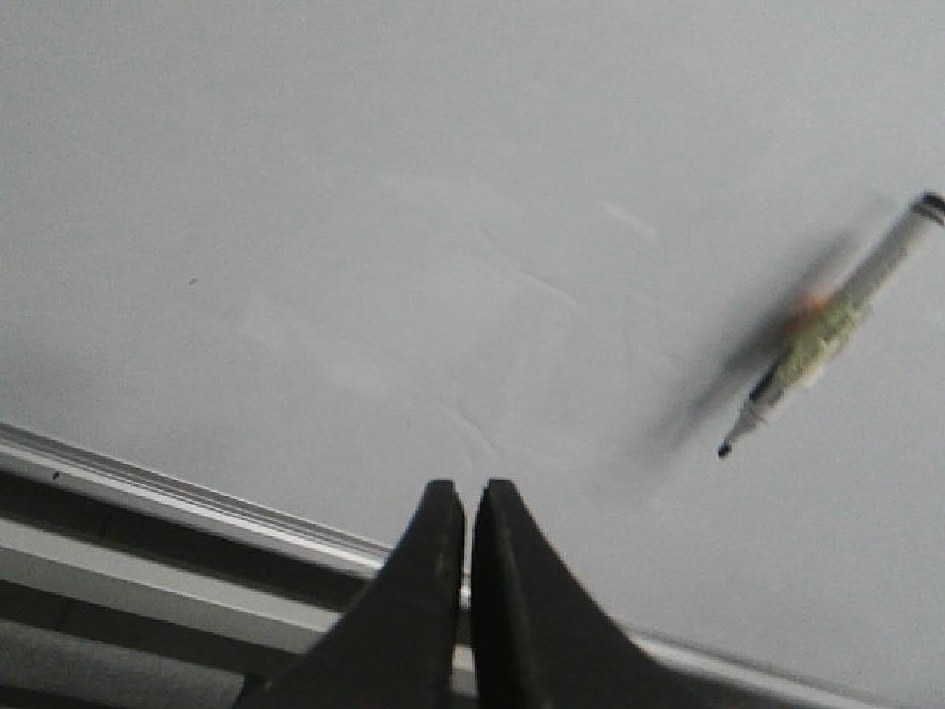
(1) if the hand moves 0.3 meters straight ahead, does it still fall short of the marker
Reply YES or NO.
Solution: NO.
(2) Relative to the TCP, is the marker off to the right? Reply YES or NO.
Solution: YES.
